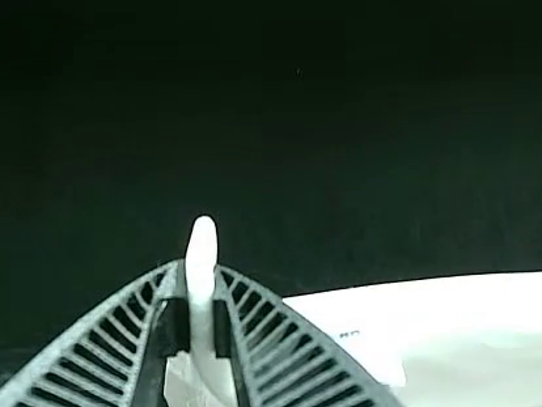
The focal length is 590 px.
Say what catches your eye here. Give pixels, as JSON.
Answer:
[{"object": "white shirt", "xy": [496, 350]}]

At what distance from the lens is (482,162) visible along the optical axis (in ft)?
1.504

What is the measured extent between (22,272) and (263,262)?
163mm

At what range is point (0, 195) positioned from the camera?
42.0 centimetres

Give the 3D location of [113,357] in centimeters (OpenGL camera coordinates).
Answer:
(-2.7, -2.6, -10.1)

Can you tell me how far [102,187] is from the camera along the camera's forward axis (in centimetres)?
42.7

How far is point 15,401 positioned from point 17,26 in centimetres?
47.1

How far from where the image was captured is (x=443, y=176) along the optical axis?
451 mm

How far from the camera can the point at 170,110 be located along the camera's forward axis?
1.509ft

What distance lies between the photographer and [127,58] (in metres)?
0.480

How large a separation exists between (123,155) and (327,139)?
0.155m

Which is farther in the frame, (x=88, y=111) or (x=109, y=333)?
(x=88, y=111)

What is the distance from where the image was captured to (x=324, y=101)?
0.474 metres

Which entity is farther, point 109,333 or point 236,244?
point 236,244

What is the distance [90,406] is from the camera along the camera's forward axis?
0.089 m

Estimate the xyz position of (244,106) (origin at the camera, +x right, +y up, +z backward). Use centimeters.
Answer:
(-2.1, 7.6, -46.7)

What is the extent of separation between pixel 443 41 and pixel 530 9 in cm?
9.1
